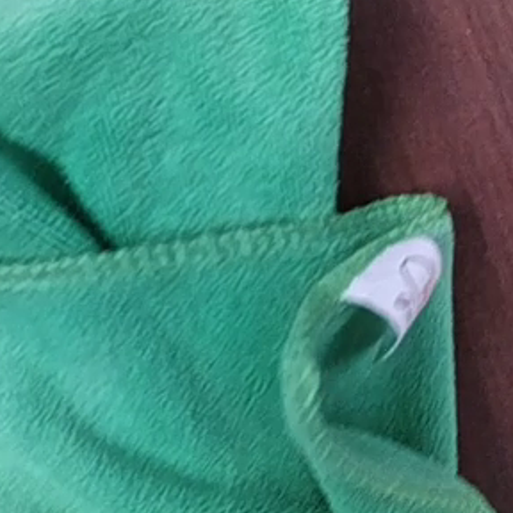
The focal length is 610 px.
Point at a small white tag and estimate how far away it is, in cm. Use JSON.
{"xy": [398, 282], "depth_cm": 10.7}
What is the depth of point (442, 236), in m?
0.13
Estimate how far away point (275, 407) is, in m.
0.13
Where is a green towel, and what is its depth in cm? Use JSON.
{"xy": [48, 257], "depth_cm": 11.6}
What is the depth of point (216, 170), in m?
0.12
